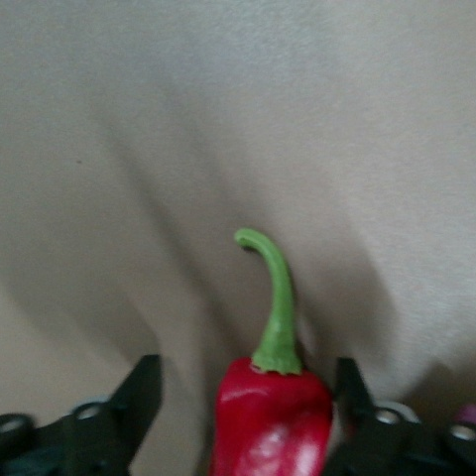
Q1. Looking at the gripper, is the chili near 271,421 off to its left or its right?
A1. right

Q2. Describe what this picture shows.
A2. A shiny red pepper with a curved green stem sits between two black gripper fingers against a plain beige surface.

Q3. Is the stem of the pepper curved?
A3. Yes, the stem of the pepper is curved.

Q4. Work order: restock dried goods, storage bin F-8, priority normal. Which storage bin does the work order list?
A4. The work order lists storage bin F-8.

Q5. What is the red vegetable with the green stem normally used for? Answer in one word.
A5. Cooking

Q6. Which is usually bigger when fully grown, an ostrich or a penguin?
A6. A fully grown ostrich is usually bigger than a penguin.

